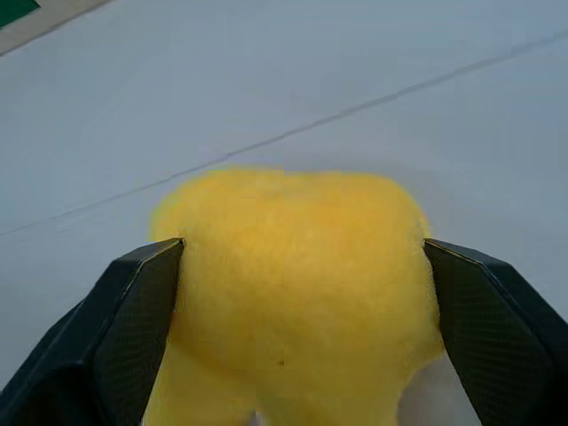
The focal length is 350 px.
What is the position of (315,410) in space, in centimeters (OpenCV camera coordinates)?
(0.8, 4.3, 7.5)

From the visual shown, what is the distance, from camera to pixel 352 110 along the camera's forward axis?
16.0 centimetres

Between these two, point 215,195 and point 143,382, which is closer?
point 143,382

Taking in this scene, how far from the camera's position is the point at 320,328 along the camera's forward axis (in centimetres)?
7.2

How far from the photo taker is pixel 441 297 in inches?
3.18

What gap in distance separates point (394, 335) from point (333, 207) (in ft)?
0.101

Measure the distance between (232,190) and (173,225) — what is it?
0.020 m

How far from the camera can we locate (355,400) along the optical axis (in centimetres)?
7.4

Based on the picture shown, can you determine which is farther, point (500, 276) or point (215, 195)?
point (215, 195)

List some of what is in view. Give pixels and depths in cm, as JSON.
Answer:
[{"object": "toy", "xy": [294, 274], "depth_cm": 7.4}]

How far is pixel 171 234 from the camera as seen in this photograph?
0.099m

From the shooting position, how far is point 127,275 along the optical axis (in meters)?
0.068

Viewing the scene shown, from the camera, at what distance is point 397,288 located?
0.077 m

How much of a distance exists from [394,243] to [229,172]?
5.7 centimetres

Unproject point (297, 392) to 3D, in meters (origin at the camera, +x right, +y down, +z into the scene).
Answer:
(0.004, 0.039, 0.076)

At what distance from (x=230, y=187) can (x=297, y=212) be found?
2.6 cm

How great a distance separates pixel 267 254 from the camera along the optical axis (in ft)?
0.252
